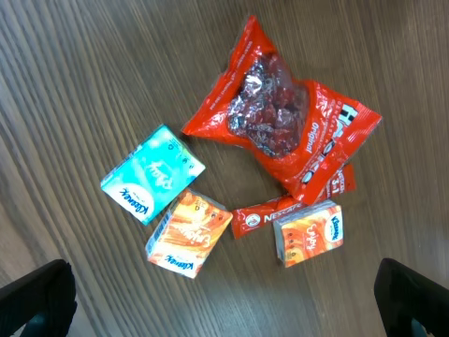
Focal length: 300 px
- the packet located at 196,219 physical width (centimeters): 5.3
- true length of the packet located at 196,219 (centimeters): 7.5
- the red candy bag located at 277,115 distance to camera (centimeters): 26.6
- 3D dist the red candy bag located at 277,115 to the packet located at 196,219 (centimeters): 11.7
